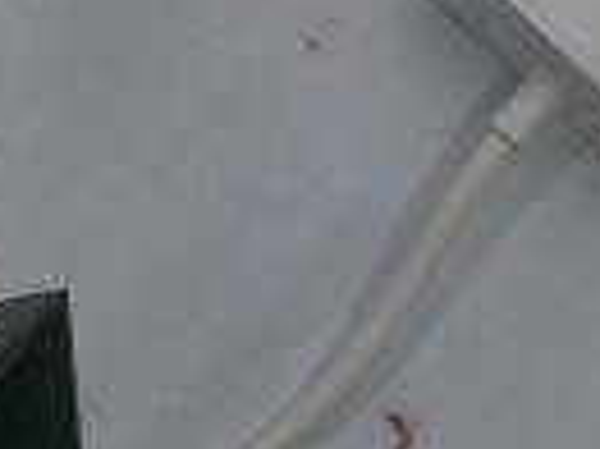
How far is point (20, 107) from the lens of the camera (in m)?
0.23

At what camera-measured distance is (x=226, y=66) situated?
9.36 inches

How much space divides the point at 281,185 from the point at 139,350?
0.167 ft

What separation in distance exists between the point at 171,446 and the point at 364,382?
48mm

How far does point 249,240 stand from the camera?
235mm

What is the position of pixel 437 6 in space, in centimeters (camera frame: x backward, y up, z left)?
(-24.1, 5.0, -3.2)

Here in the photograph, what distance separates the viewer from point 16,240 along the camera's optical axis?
23.2 cm

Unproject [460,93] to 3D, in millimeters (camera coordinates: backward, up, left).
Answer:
(-240, 30, -38)

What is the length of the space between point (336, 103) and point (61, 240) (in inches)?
2.82

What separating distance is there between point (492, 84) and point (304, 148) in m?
0.05

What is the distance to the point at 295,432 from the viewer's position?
0.23m

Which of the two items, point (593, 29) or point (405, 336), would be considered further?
point (405, 336)

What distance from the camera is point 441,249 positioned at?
9.04 inches

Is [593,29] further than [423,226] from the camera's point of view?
No

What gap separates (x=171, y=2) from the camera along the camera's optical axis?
0.782 feet

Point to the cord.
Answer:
(354, 368)

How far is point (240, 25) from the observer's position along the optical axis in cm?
23.9
